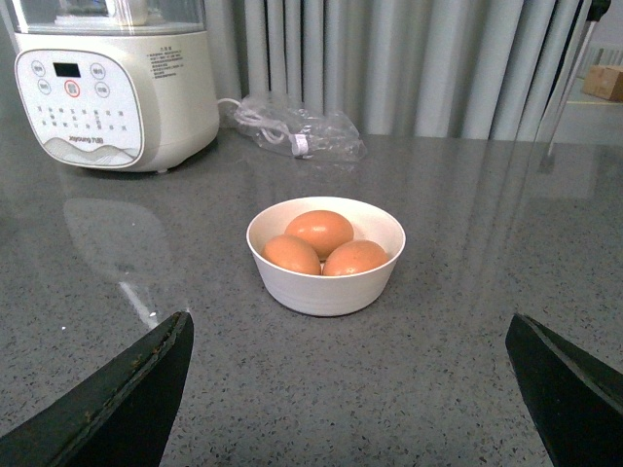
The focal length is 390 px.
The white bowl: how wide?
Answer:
Just about 10.4 centimetres.
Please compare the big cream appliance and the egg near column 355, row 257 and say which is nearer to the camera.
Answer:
The egg is the nearer one.
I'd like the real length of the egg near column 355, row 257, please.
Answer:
About 4.5 centimetres, I think.
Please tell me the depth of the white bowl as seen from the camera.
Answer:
Close to 25.5 centimetres.
